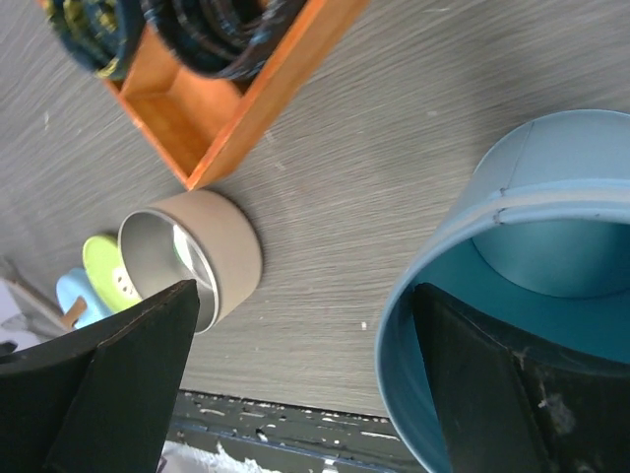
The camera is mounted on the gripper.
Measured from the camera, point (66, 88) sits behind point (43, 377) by 33 cm.
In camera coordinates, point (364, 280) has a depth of 30 cm.
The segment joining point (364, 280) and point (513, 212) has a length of 21 cm.
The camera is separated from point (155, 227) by 36 cm.
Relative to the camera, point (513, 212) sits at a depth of 9 cm.
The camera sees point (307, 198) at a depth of 30 cm.
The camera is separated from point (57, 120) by 43 cm.
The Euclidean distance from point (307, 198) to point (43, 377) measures 24 cm.
